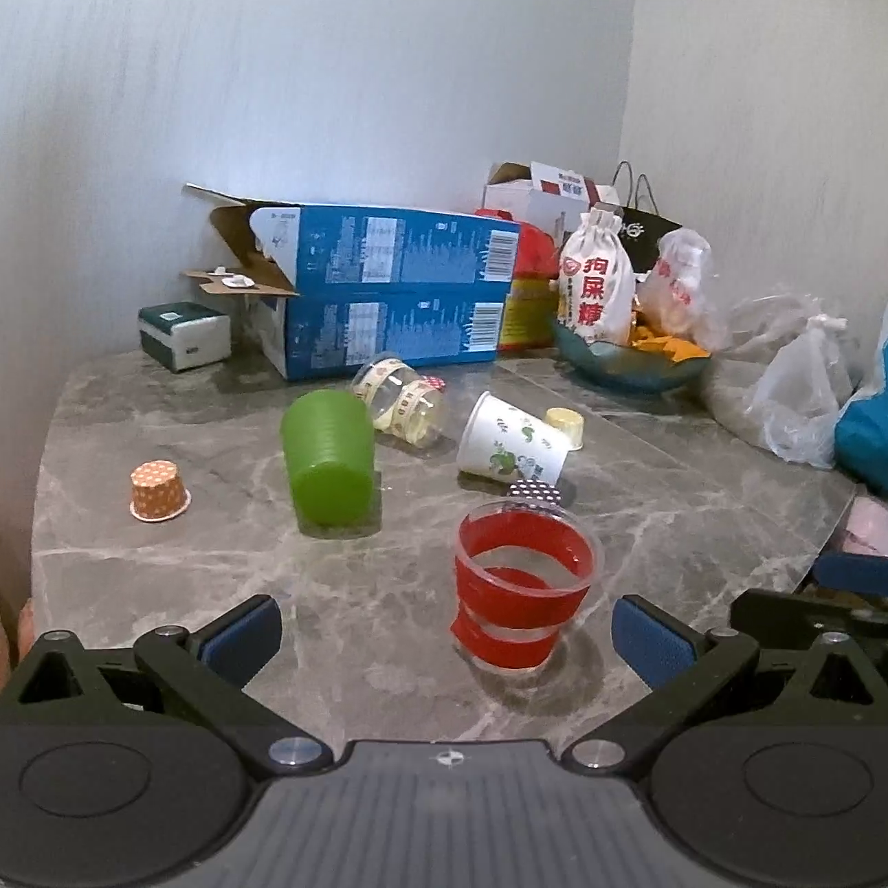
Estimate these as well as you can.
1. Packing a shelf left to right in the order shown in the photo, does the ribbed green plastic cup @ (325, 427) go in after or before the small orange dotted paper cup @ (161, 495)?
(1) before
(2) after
2
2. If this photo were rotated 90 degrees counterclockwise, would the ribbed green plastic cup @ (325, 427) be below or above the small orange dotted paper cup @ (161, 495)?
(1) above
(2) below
1
